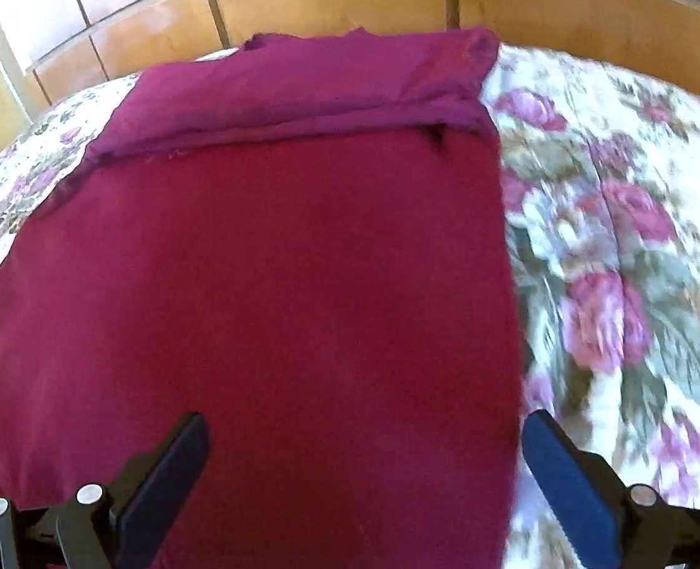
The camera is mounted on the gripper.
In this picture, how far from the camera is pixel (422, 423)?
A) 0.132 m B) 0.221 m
A
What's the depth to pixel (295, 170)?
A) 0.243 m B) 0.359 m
A
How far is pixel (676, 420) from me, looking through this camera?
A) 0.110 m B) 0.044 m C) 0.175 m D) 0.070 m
A
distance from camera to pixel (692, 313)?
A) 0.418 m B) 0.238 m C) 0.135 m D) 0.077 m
C
